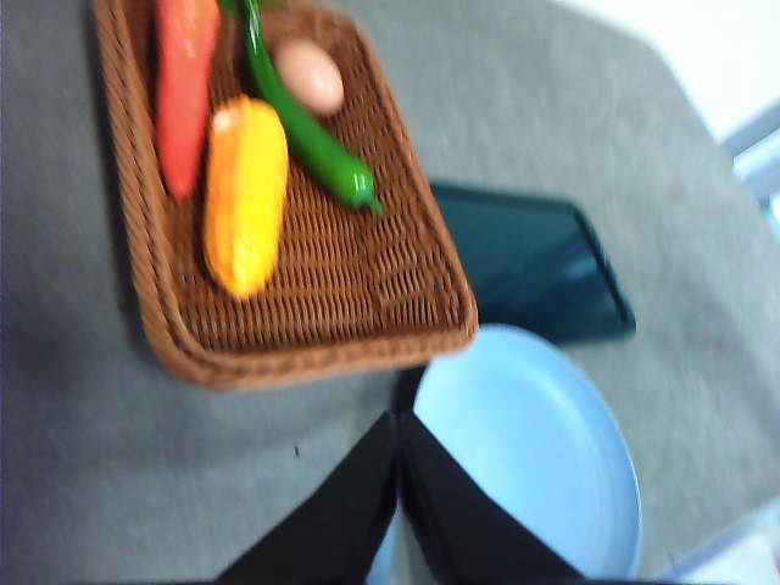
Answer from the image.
### 3.1 inches of clearance, enough for the pale egg? Answer yes or no.
yes

### What depth would a depth sensor at the camera report for the pale egg in inches?
15.9

### What's the as-the-crow-flies distance from the brown wicker basket at column 404, row 305 to the green pepper at column 312, row 141 in inches?
5.2

### Next: overall length of the pale egg. Give it in inches.
2.6

